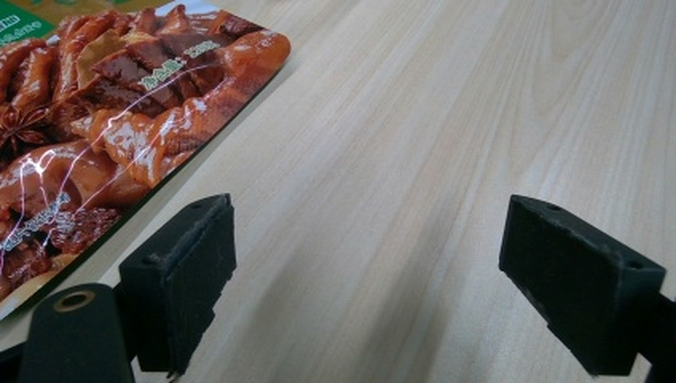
Estimate how far from the lens the surface at column 483, row 363 is. Give it in cm. Round it. approx. 12 centimetres
Estimate depth: the surface at column 59, row 110. Give it in cm. Round it. approx. 14 centimetres
Which is nearest the camera out of the surface at column 539, row 150 and the braised-meat snack packet located at column 86, row 134? the braised-meat snack packet located at column 86, row 134
Am I right that the surface at column 361, row 131 is closer to the camera than the surface at column 115, row 281, or not? no
Judge whether the surface at column 547, row 364 lies more than 30 centimetres away from the camera. no
distance camera the surface at column 370, row 176
Give it in cm. Round it. approx. 15 centimetres
